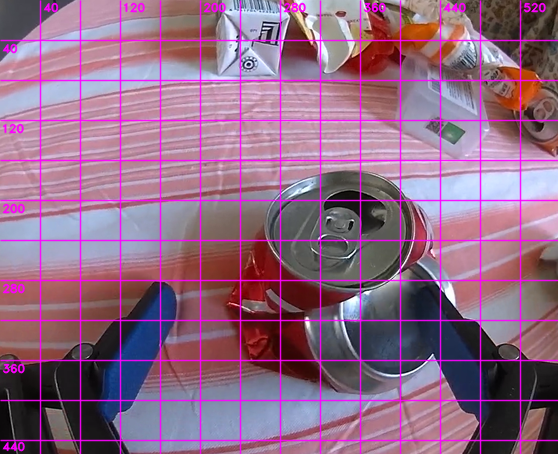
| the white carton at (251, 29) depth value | 16 centimeters |
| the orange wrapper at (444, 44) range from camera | 15 centimeters |
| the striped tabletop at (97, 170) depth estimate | 14 centimeters |
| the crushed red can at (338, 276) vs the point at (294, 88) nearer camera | the crushed red can at (338, 276) |
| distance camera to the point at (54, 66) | 17 centimeters |
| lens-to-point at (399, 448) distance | 11 centimeters |
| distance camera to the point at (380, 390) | 10 centimeters |
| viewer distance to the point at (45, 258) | 12 centimeters |
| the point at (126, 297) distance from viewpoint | 12 centimeters |
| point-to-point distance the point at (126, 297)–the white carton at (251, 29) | 16 centimeters |
